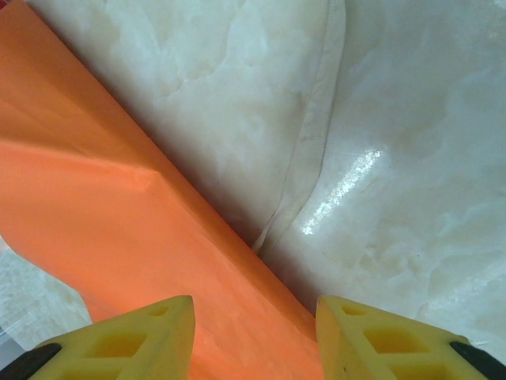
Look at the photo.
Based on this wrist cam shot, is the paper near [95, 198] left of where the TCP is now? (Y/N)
Y
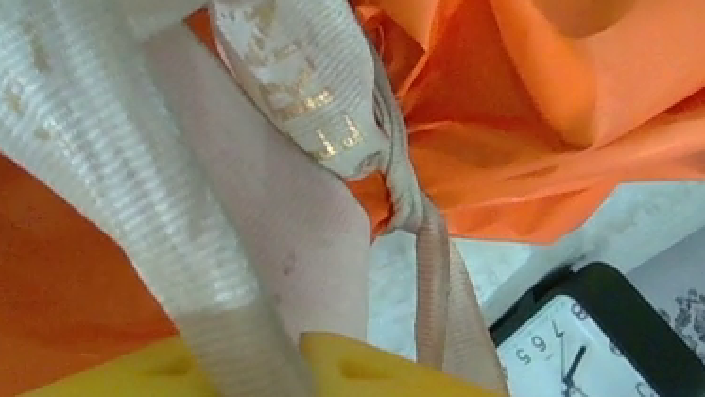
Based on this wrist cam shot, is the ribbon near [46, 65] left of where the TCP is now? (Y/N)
Y
